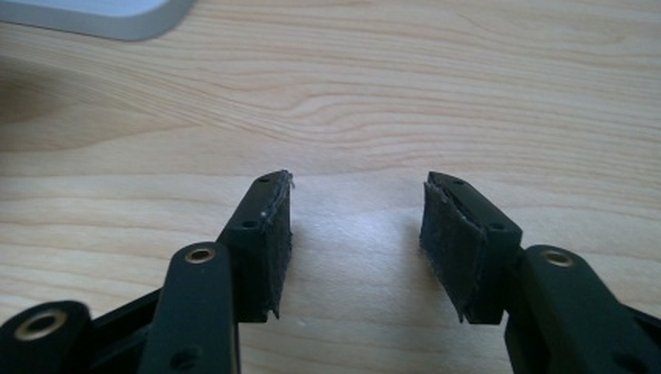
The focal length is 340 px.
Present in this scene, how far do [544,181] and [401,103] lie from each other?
0.196 ft

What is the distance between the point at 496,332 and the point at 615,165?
0.080 metres

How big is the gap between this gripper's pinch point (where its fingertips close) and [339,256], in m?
0.016

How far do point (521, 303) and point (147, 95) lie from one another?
148 millimetres

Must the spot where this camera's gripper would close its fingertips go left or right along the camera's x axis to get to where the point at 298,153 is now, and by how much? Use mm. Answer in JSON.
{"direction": "left", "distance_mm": 20}

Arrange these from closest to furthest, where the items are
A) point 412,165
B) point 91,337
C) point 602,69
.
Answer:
point 91,337
point 412,165
point 602,69

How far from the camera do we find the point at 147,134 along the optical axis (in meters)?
0.130

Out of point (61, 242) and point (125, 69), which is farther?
point (125, 69)

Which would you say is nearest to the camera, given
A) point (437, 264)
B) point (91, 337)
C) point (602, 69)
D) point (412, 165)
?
point (91, 337)

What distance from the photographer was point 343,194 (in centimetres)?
11.7

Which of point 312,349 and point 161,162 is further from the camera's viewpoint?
point 161,162

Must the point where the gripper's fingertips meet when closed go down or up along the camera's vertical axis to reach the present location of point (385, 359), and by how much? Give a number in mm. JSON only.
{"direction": "down", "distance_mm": 39}

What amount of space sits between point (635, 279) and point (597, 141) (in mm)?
53

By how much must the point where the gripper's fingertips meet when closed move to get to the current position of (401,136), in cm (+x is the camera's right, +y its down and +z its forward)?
(1.9, -2.8, 1.7)

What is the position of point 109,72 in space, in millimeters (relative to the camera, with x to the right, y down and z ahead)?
(-96, -51, 147)

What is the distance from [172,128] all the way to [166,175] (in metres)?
0.022

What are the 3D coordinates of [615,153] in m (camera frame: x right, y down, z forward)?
(0.107, -0.013, 0.125)

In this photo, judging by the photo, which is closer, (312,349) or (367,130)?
(312,349)

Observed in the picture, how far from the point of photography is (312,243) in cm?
10.8

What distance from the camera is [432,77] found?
0.145 meters

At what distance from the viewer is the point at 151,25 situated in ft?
0.505

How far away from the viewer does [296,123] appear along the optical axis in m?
0.132

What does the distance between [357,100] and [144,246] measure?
95 millimetres

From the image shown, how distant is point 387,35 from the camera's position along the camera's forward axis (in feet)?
0.520

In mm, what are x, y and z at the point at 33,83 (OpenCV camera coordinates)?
(-127, -45, 144)

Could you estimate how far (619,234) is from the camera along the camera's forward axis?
0.109m

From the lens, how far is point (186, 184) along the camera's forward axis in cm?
11.9
